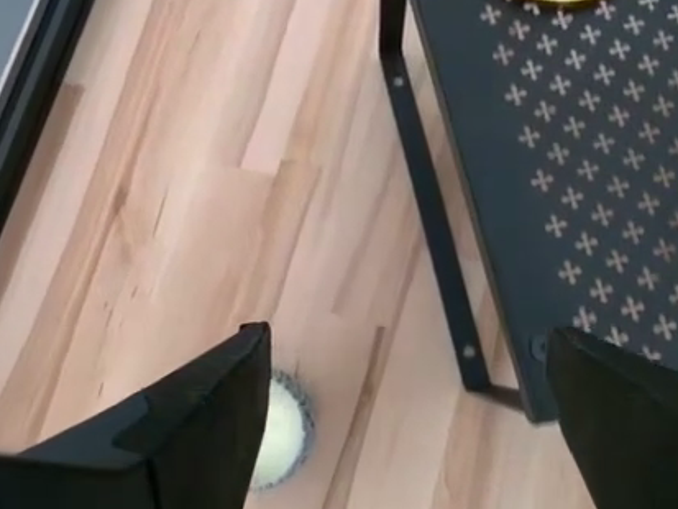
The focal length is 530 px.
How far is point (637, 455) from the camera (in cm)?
7.7
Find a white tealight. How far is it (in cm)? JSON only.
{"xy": [279, 427], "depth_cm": 26.8}
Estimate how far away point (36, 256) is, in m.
0.321
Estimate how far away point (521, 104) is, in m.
0.183
